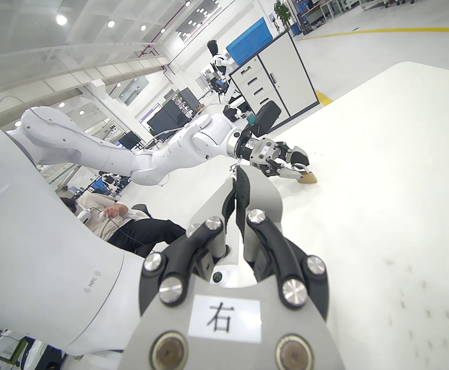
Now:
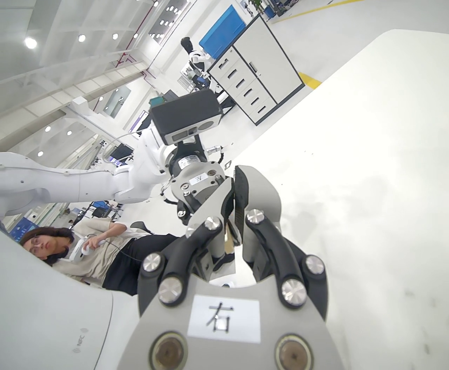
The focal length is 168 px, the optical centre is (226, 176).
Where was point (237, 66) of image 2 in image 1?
[258, 74]
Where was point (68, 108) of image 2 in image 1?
[86, 88]
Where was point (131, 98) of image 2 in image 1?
[148, 90]
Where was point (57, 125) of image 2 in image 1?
[71, 103]
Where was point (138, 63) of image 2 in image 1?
[160, 57]
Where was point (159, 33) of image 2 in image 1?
[186, 32]
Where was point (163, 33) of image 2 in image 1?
[190, 32]
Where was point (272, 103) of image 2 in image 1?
[286, 114]
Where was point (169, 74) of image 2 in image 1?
[189, 72]
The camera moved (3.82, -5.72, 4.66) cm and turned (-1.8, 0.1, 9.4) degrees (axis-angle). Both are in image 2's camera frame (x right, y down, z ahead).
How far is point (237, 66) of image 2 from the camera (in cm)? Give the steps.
Match in image 1: (258, 74)
Lens distortion: small
Without the rotation = (258, 74) rotated by (1.8, -0.1, -9.4) degrees = (240, 63)
Parallax in x = 240 − 237 = 3 px, too small to triangulate
Depth by eye ≈ 176.3 cm
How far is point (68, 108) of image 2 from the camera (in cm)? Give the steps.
Match in image 1: (86, 88)
Lens distortion: too large to triangulate
Depth by eye ≈ 388.4 cm
